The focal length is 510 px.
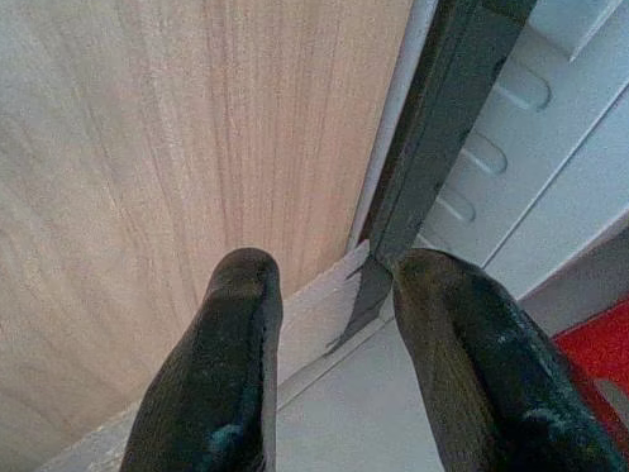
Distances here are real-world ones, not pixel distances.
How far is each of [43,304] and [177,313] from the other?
10.8 cm

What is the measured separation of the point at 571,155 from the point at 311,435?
0.45 m

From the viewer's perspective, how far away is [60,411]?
1.066 ft

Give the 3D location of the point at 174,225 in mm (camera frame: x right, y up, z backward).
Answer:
(-73, 5, -257)

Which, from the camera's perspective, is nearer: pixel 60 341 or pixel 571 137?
pixel 60 341

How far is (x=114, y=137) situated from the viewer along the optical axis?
0.19 meters

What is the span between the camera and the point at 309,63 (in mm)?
239

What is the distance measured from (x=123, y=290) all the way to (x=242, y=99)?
0.12m

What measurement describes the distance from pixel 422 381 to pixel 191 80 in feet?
0.50

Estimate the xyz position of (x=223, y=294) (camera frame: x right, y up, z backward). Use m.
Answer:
(-0.014, -0.009, -0.078)

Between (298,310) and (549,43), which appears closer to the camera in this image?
(549,43)

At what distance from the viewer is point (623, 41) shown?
12.90 inches

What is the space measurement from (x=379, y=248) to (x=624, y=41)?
262 mm

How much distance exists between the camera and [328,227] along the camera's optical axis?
1.350 ft

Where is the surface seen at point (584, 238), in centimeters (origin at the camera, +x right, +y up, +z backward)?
(22.1, -0.2, -42.4)

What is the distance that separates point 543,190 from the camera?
42.7cm

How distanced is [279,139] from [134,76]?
0.333 ft

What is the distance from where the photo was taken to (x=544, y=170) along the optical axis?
415 millimetres

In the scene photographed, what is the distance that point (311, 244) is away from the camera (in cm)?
41.4

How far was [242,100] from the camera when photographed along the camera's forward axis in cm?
22.5

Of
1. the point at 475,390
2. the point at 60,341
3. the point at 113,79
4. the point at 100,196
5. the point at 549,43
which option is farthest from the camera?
the point at 549,43

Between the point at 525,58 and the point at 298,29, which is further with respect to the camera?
the point at 525,58

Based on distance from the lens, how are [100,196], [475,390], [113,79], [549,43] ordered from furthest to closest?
[549,43] → [100,196] → [113,79] → [475,390]
